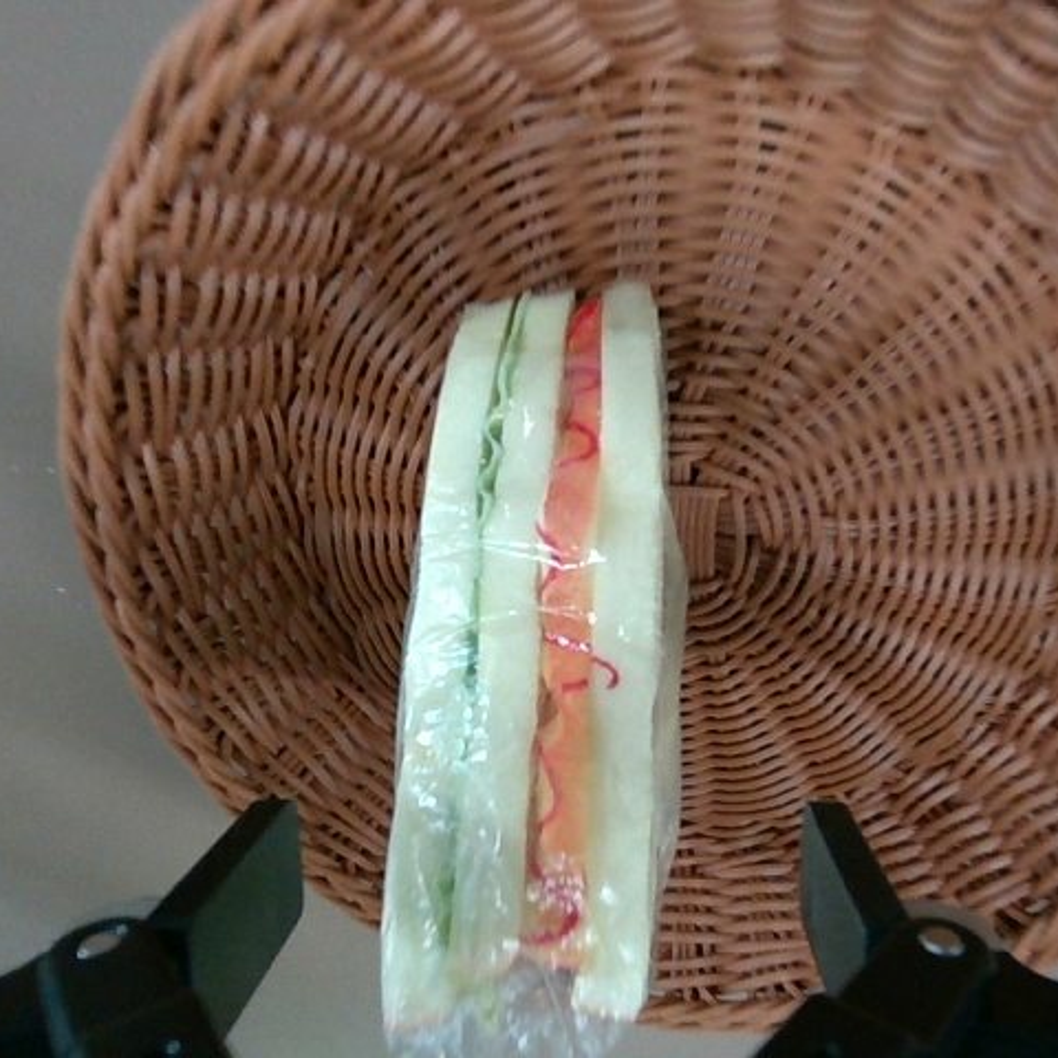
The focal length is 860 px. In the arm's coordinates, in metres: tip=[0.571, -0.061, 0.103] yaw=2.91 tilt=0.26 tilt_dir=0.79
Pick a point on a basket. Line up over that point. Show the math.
Basket: pixel (966, 439)
Spot straight below the gripper: (557, 814)
Offset right in the image ~ 0.088 m
Offset up in the image ~ 0.053 m
Image right, in the arm's axes = (cos(yaw), sin(yaw)) = (cos(2.91), sin(2.91)) = (-0.973, 0.230)
Image up, in the arm's axes = (-sin(yaw), cos(yaw)) = (-0.230, -0.973)
Move = offset right * image right + offset up * image up = 0.088 * (-0.973, 0.230) + 0.053 * (-0.230, -0.973) = (-0.098, -0.031) m
Goal = tip + move = (0.571, -0.061) + (-0.098, -0.031) = (0.473, -0.092) m
Length of the move = sqrt((-0.098)**2 + (-0.031)**2) = 0.103 m
Lined up before moving (within 0.02 m)? 0.103 >= 0.02, so no
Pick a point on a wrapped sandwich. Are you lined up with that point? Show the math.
Wrapped sandwich: pixel (536, 728)
Spot straight below the gripper: (557, 814)
Offset right in the image ~ -0.004 m
Offset up in the image ~ 0.018 m
Image right, in the arm's axes = (cos(yaw), sin(yaw)) = (cos(2.91), sin(2.91)) = (-0.973, 0.230)
Image up, in the arm's axes = (-sin(yaw), cos(yaw)) = (-0.230, -0.973)
Move = offset right * image right + offset up * image up = -0.004 * (-0.973, 0.230) + 0.018 * (-0.230, -0.973) = (0.000, -0.018) m
Goal = tip + move = (0.571, -0.061) + (0.000, -0.018) = (0.571, -0.079) m
Length of the move = sqrt(0.000**2 + (-0.018)**2) = 0.018 m
Lined up (within 0.02 m)? 0.018 < 0.02, so yes
